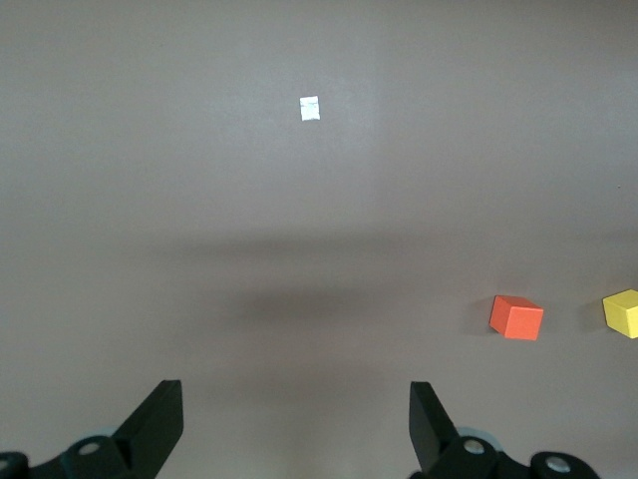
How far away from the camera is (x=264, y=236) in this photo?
0.55 m

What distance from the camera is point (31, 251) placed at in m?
0.53

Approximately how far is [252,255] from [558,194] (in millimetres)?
456

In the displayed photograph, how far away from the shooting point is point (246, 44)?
0.49 metres

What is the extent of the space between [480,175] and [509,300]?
0.19 meters

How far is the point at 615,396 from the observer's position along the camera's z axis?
64.0 centimetres

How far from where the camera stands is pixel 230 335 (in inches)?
22.66

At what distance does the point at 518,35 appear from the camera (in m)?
0.51

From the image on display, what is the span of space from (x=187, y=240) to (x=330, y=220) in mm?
203

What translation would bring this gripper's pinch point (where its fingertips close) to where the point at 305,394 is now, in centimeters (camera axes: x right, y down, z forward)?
(-1.6, 17.3, 43.9)

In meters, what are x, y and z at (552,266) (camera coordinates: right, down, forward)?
(0.352, 0.035, 0.586)

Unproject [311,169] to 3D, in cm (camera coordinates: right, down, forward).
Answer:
(-1.5, -10.3, 53.3)

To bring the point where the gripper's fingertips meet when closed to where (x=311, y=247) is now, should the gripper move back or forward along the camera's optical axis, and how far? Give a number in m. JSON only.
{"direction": "forward", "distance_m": 0.392}

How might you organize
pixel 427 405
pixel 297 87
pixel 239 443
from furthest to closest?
1. pixel 239 443
2. pixel 297 87
3. pixel 427 405

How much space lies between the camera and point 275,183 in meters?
0.53

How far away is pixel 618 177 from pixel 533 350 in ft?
0.95

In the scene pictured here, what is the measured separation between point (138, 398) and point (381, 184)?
48.8 cm

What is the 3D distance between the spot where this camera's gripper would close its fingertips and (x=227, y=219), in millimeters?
407

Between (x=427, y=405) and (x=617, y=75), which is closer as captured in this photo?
(x=427, y=405)

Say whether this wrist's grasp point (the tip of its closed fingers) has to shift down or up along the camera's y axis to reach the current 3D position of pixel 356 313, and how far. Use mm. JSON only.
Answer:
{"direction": "down", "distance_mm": 43}

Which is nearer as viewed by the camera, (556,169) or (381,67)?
(381,67)

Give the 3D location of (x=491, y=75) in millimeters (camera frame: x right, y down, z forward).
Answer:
(231, -230, 522)

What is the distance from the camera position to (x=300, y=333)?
1.909 feet

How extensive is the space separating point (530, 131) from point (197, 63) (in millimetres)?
464

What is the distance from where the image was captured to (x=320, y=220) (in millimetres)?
549

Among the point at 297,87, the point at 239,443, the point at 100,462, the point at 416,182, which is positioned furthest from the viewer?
the point at 239,443
